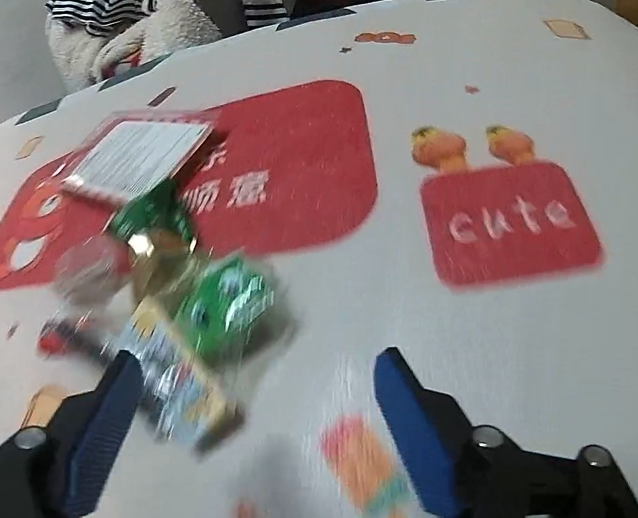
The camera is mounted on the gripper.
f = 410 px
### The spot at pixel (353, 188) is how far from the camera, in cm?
23.9 cm

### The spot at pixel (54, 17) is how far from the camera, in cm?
67.9 cm

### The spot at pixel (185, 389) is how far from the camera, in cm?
17.4 cm

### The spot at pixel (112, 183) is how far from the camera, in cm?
29.0 cm

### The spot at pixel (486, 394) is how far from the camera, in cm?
15.3 cm

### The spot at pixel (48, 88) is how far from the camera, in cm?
87.3 cm

